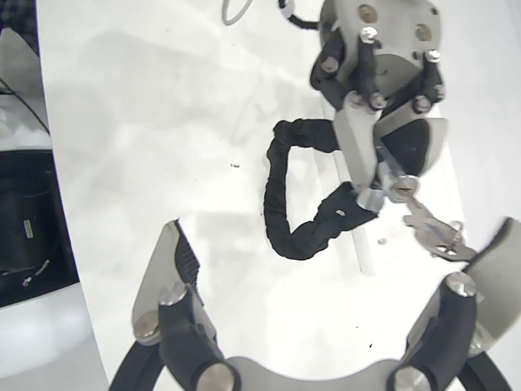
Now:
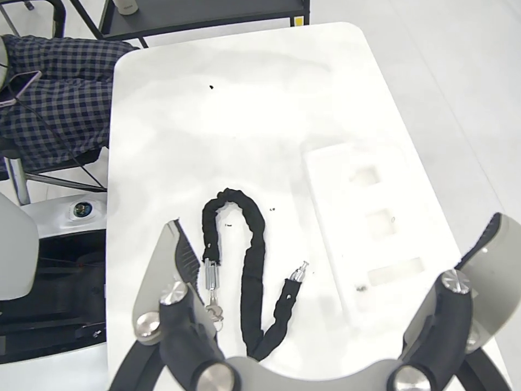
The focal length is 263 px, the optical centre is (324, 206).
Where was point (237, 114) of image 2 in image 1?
[234, 9]
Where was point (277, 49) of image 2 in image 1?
out of view
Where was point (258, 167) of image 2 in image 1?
[267, 91]
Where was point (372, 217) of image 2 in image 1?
hidden
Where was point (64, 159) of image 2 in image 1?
out of view
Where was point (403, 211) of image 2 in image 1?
hidden
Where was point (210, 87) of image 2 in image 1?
out of view
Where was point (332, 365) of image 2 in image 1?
[347, 308]
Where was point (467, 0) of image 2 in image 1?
out of view
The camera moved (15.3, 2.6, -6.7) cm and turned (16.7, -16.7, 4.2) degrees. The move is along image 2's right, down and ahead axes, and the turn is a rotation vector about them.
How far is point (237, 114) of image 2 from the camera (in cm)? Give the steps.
Same point in image 1: (234, 9)
Lens distortion: too large to triangulate
Depth ≈ 53.7 cm
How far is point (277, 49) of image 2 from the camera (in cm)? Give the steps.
Same point in image 1: out of view, so can't triangulate
Depth ≈ 60.9 cm
